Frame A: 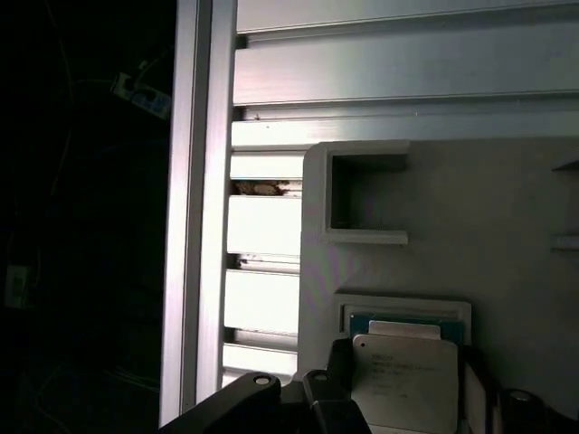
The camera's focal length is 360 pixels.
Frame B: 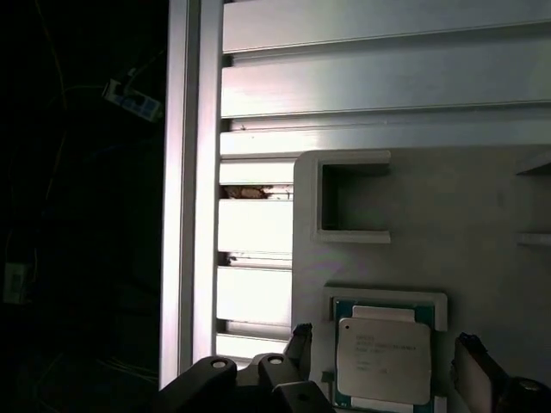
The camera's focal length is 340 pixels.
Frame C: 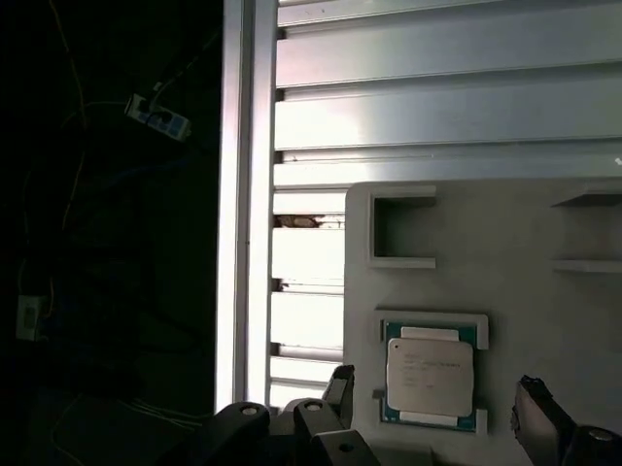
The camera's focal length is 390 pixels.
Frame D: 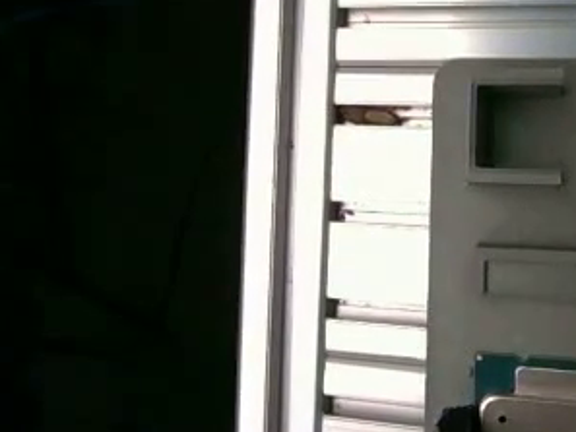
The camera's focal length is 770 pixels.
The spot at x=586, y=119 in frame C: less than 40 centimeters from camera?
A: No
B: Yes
B

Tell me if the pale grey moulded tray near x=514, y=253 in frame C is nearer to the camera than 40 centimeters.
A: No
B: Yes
B

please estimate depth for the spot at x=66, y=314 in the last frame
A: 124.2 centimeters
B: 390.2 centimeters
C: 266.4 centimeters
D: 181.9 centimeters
A

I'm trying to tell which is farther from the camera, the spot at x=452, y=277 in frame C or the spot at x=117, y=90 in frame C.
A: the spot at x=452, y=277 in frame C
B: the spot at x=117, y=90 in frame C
B

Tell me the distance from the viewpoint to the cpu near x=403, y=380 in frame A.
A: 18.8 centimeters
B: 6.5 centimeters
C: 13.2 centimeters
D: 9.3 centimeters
C

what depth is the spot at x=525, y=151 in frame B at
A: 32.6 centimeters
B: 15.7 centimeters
B

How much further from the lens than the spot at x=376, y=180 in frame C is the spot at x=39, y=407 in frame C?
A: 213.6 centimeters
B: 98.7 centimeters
B

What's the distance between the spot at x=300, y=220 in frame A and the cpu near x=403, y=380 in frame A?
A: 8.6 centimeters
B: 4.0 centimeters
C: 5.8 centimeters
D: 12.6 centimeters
A

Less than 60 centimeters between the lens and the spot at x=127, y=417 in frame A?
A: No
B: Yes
A

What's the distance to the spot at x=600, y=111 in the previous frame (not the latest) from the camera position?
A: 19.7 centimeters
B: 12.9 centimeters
A

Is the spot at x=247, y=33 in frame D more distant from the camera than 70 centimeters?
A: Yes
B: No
A

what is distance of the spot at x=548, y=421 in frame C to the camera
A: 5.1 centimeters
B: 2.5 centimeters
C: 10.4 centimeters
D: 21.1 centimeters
C

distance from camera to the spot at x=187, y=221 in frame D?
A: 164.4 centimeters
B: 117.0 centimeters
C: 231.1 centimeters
B

